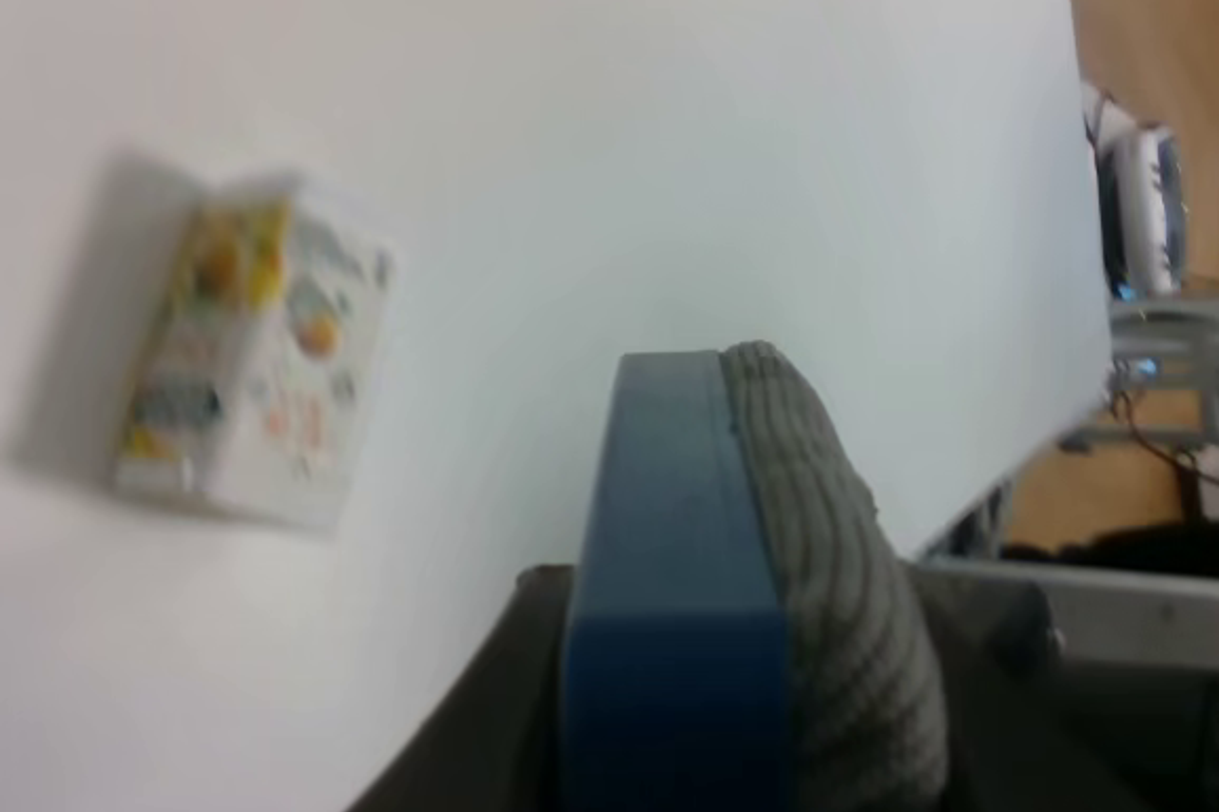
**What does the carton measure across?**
0.053 metres

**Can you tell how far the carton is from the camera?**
0.296 metres

